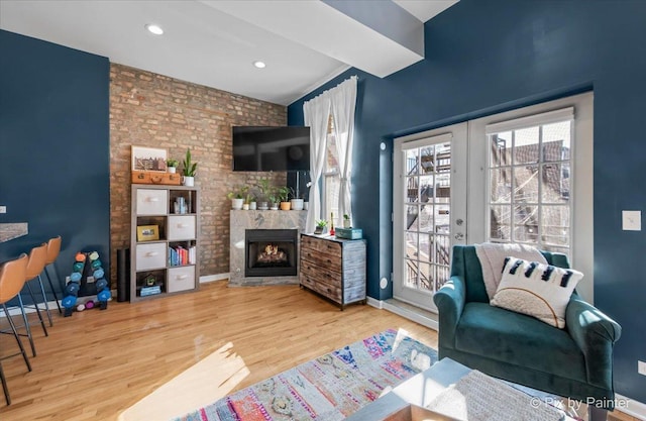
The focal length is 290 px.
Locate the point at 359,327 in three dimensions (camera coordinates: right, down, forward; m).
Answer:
(0.37, 1.18, 2.87)

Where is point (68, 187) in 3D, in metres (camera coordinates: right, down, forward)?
(-3.12, -0.28, 3.49)

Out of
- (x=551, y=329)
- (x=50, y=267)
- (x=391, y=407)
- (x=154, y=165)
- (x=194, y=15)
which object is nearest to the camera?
(x=391, y=407)

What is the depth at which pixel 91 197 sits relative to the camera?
364 centimetres

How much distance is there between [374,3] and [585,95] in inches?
70.0

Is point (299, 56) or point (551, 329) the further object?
point (299, 56)

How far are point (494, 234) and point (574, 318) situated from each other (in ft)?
3.61

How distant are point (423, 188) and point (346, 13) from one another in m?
1.85

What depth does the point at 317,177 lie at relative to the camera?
433 cm

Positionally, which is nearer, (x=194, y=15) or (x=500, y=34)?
(x=500, y=34)

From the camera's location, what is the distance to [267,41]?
10.8 ft

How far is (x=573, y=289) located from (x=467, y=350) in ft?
2.50

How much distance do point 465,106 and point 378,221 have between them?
1.51 meters

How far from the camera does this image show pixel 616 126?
180cm

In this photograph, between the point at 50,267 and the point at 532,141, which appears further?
the point at 50,267

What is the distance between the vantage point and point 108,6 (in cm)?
272

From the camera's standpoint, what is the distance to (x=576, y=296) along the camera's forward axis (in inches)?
69.9

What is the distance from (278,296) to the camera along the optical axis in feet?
12.6

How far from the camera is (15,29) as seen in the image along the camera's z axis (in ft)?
10.3

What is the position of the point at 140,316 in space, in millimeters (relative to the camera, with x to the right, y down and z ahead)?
(-2036, 1185, 3188)

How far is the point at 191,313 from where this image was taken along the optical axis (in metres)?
3.26

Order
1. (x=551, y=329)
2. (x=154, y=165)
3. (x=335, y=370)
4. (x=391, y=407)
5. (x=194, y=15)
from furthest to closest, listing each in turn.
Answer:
(x=154, y=165), (x=194, y=15), (x=335, y=370), (x=551, y=329), (x=391, y=407)

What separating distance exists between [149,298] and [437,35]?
4512 mm
